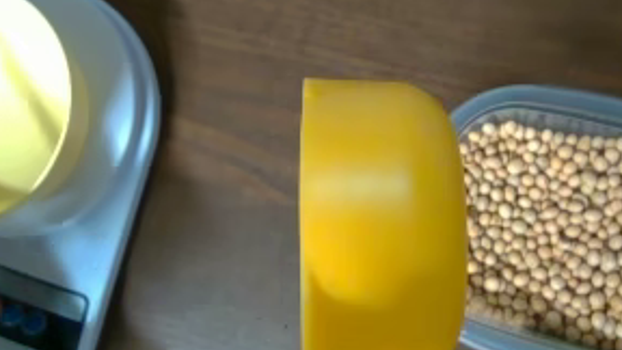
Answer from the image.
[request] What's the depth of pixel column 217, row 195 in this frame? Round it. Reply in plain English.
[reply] Around 16 inches.
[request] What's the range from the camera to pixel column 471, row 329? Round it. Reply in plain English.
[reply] 12 inches or so.
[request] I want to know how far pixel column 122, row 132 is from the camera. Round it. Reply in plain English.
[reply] Estimated at 14 inches.
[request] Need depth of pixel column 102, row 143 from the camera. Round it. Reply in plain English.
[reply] Pixel column 102, row 143 sits about 14 inches away.
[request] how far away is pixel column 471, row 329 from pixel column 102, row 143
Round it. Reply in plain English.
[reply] The distance is about 8 inches.
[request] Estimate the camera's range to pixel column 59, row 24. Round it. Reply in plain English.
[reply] It's roughly 14 inches from the lens.
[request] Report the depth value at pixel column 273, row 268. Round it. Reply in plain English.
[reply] About 15 inches.
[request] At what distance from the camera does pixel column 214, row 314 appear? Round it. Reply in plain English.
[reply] The depth is 15 inches.
